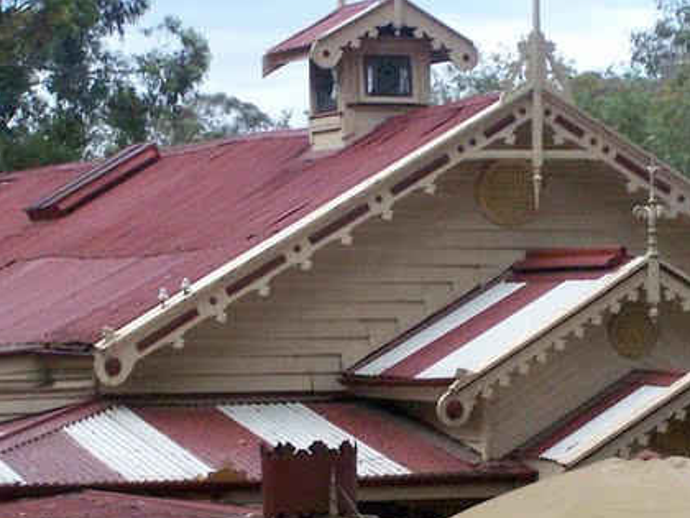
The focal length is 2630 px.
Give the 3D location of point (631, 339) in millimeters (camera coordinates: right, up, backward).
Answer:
(2568, -719, -23442)

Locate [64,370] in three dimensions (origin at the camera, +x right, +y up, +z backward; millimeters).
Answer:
(-2598, -1042, -24643)

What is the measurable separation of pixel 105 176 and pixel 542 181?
8.51 meters

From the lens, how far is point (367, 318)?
991 inches

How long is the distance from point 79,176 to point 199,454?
38.8 ft

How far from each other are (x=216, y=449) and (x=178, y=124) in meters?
44.1

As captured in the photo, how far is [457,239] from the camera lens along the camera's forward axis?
25560 millimetres

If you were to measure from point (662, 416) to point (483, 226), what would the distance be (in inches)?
179

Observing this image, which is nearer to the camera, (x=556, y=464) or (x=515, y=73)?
(x=556, y=464)

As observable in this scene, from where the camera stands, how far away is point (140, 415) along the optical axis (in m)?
23.9

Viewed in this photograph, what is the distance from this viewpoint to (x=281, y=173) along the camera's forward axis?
28492mm

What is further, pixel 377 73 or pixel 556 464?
pixel 377 73

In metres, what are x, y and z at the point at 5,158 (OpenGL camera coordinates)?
(-6.98, 2.06, -54.96)

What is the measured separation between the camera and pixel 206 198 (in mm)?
29189

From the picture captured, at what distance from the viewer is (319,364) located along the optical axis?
24988 mm

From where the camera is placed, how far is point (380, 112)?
28.5 m

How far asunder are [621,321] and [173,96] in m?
35.8

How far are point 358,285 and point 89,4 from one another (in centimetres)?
3260

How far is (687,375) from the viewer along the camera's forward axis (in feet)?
71.6

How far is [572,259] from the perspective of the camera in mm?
25252
